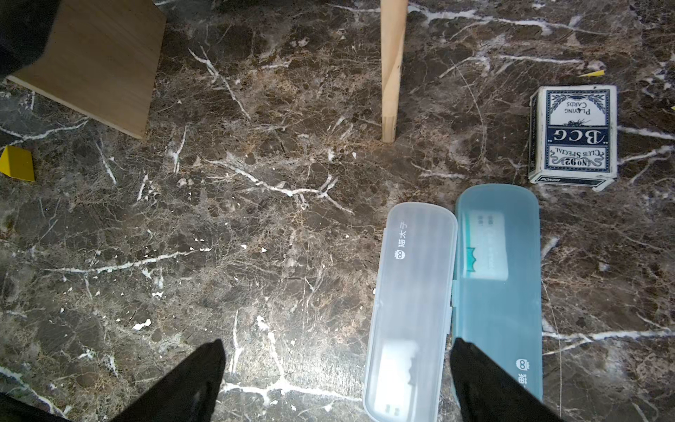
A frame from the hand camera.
The forward distance from the fingertips along the gripper's pointing direction to the playing-card box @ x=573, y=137 is 18 centimeters.
To line the gripper up with the playing-card box, it needs to move 24 centimeters to the right.
The forward offset of the light blue case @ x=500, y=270 from the gripper's fingertips along the gripper's pointing direction is 13 centimeters.
Compared with the fingertips, the light blue case sits off to the side by 17 centimeters to the right.
In the tool frame, the playing-card box's up/down displacement from the approach line is 5 centimeters up.
